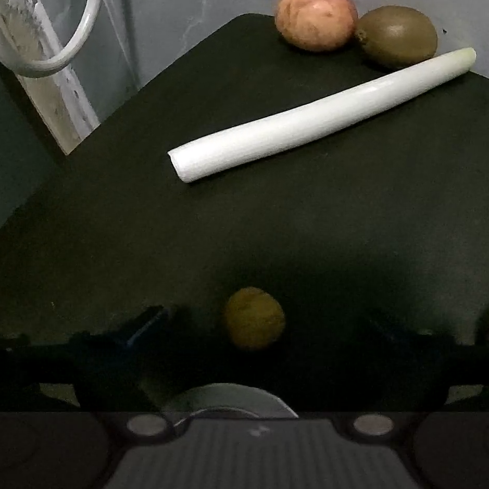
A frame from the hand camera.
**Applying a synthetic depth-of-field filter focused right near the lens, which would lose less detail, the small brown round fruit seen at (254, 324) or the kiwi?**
the small brown round fruit

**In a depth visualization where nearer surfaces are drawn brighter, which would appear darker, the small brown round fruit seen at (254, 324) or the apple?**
the apple

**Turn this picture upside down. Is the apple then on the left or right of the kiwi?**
right

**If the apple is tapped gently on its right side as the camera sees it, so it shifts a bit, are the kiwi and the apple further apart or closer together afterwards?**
further apart

